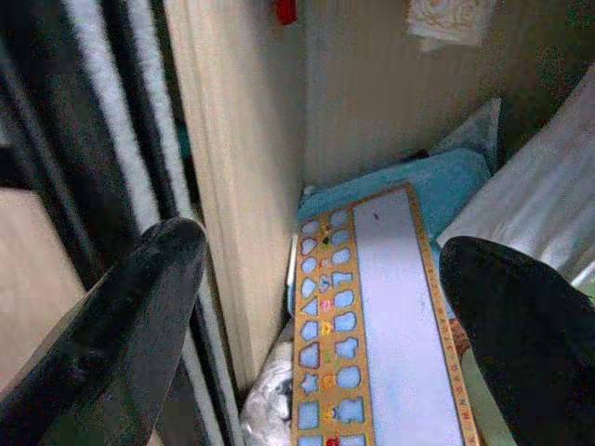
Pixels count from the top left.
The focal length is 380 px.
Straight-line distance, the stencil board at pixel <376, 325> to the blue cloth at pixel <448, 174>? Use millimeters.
Somewhere around 236 millimeters.

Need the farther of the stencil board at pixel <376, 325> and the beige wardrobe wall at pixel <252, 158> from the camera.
I'd go with the stencil board.

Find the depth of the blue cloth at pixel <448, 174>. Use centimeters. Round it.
Maybe 53 centimeters.

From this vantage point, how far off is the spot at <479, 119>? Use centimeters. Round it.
I'd say 54 centimeters.

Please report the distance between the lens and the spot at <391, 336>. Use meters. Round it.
It's roughly 0.45 meters from the lens.

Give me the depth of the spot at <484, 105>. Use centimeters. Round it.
54 centimeters.

